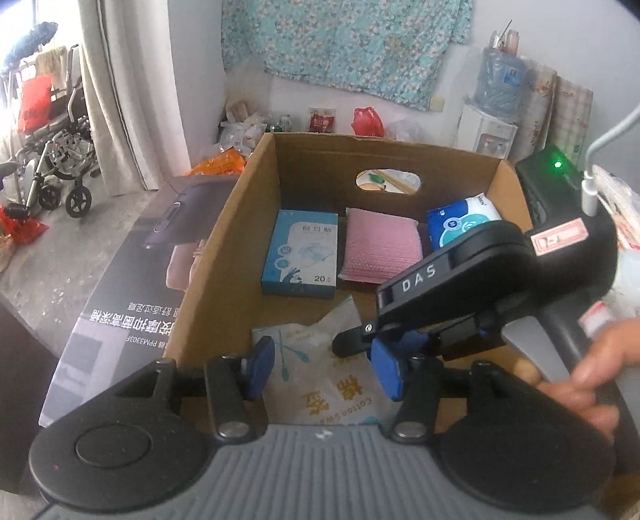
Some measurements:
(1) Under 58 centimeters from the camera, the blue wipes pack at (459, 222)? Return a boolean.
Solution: True
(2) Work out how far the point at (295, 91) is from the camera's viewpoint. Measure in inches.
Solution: It's 59.4 inches away.
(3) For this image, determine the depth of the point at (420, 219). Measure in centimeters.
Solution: Roughly 36.0 centimeters from the viewpoint.
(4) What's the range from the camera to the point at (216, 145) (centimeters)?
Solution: Estimated at 144.0 centimeters.
